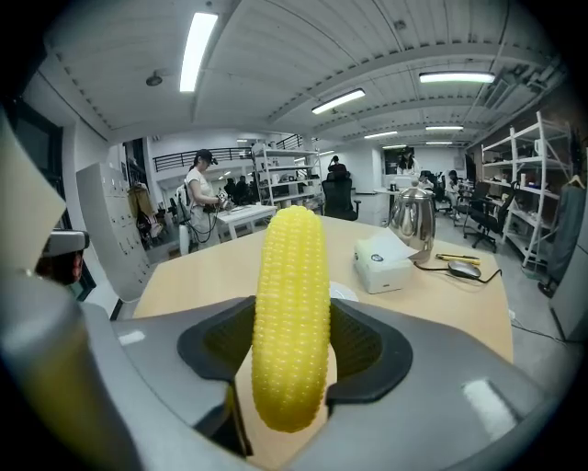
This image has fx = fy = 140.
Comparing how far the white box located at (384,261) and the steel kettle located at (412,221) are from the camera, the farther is the steel kettle.
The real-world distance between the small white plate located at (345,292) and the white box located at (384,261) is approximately 0.106 m.
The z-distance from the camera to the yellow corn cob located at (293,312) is 0.079 m.
